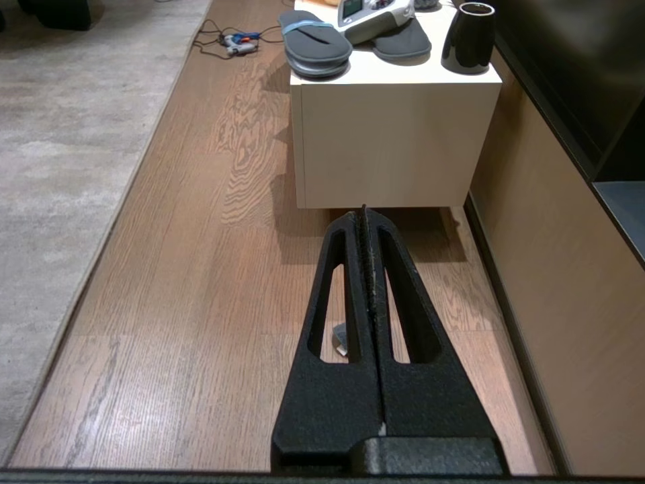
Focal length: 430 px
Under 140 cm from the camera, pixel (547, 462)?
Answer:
Yes
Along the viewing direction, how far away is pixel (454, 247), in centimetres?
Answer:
Approx. 105.7 cm
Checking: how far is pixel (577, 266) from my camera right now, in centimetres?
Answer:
Approx. 64.4 cm
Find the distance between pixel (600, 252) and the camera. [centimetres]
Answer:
Approx. 58.9 cm
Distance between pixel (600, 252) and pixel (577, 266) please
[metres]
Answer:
Approx. 0.059 m
